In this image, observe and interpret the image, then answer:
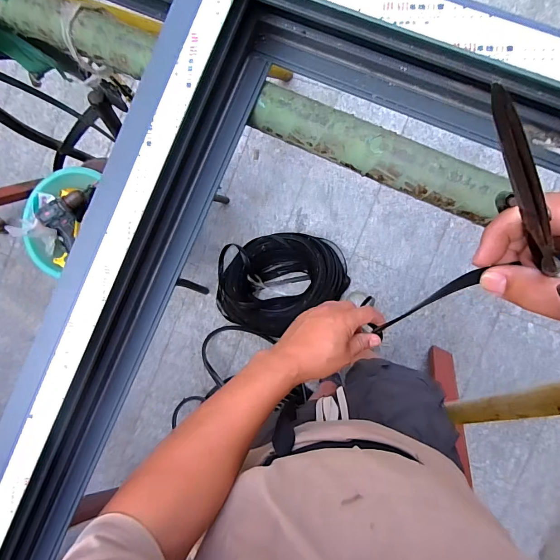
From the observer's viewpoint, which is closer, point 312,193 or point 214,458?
point 214,458

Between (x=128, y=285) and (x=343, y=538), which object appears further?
(x=128, y=285)

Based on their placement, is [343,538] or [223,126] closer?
[343,538]

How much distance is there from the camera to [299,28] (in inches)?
13.31

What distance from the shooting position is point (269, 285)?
57.69 inches

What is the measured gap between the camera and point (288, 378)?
426mm

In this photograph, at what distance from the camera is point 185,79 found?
304mm

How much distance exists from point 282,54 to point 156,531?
47.1 centimetres

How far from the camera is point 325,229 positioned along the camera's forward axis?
4.724 feet

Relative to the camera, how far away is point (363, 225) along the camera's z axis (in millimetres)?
1427

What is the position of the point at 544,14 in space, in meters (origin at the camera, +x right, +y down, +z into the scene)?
(1.011, -1.013, 1.350)

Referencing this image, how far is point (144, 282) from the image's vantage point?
1.220 ft

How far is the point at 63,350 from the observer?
1.061ft

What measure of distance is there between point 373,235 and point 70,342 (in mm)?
1256

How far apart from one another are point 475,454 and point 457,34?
59.32 inches

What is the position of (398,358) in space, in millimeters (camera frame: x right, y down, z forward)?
(460, 306, 1378)

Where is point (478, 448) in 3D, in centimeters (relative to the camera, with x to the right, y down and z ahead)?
(75.7, 64.1, 134.7)

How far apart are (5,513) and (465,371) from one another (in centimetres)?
140.7

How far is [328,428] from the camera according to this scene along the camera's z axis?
0.46m

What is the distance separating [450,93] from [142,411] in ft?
5.30

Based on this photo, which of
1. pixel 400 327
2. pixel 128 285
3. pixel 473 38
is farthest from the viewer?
pixel 400 327

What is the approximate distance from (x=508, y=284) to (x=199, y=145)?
11.63 inches

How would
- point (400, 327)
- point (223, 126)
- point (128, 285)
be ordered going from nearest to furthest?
1. point (128, 285)
2. point (223, 126)
3. point (400, 327)
